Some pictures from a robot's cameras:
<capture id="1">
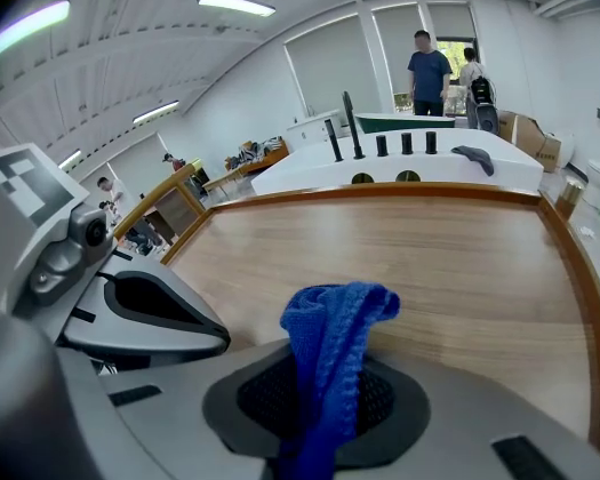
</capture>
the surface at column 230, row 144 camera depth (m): 4.51
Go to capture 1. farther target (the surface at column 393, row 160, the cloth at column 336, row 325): surface at column 393, row 160
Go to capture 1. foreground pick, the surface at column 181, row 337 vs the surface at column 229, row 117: surface at column 181, row 337
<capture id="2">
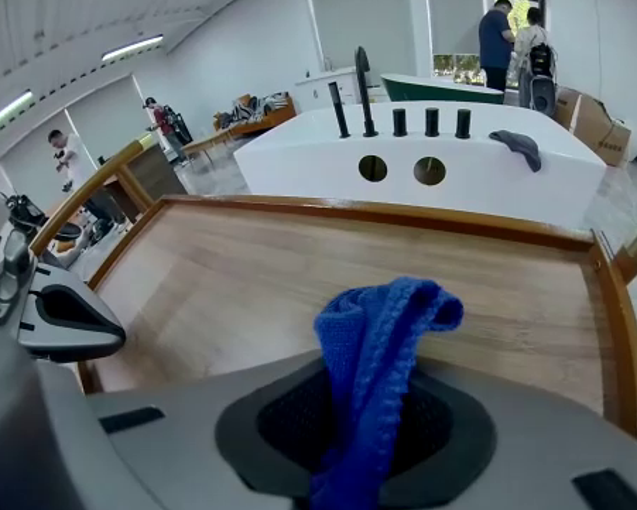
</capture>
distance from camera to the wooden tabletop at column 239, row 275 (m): 0.20
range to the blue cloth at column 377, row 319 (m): 0.08
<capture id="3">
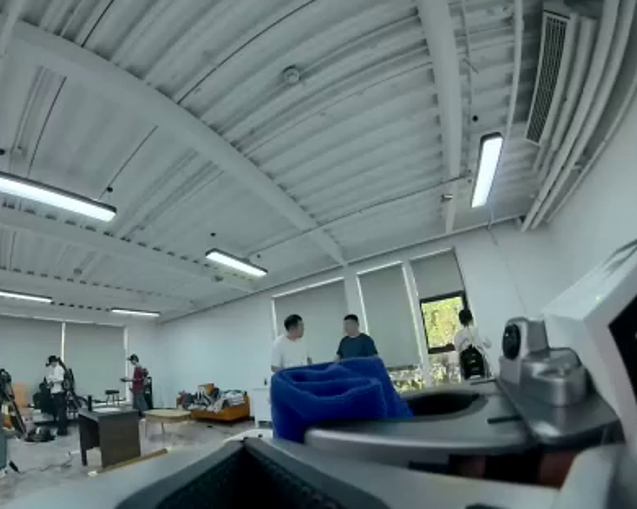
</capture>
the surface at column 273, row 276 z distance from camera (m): 4.87
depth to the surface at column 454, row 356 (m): 3.74
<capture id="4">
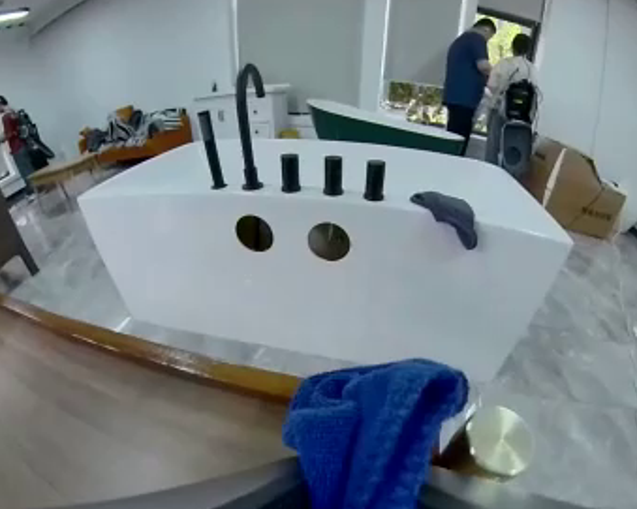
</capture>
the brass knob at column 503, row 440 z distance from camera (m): 0.06
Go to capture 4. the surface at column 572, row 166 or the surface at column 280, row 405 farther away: surface at column 572, row 166
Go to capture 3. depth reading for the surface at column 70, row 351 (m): 3.24
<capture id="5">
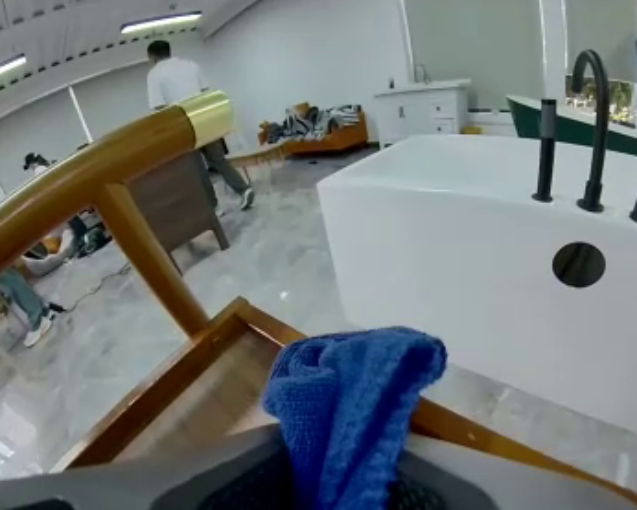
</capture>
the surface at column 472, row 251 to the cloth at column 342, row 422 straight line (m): 0.65
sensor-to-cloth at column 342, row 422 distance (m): 0.07
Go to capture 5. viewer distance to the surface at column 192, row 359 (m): 0.16
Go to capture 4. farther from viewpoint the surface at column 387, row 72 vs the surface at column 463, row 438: surface at column 387, row 72
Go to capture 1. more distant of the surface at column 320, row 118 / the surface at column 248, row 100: surface at column 248, row 100
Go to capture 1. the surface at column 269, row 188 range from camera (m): 1.07
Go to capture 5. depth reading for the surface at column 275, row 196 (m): 2.95
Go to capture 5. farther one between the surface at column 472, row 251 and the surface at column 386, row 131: surface at column 386, row 131
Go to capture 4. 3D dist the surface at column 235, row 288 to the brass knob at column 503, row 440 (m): 0.90
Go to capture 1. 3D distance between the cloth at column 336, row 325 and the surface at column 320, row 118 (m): 3.65
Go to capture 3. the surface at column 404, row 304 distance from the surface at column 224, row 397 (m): 3.79
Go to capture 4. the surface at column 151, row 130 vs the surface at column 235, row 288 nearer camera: surface at column 235, row 288
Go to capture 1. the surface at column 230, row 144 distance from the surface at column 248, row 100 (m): 1.37
